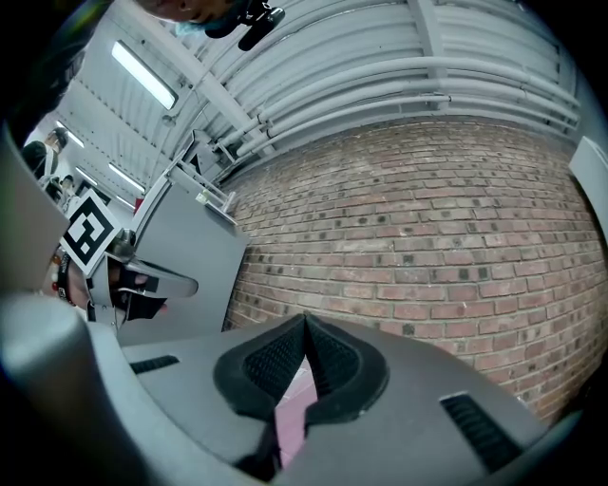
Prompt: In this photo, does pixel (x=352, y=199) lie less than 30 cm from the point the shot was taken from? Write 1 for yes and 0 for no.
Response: 0

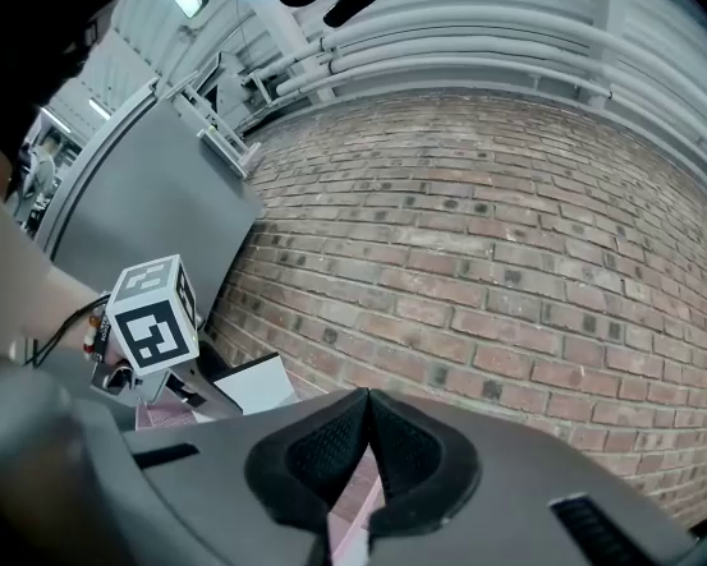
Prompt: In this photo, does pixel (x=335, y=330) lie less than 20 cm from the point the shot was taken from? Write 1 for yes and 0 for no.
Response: 0

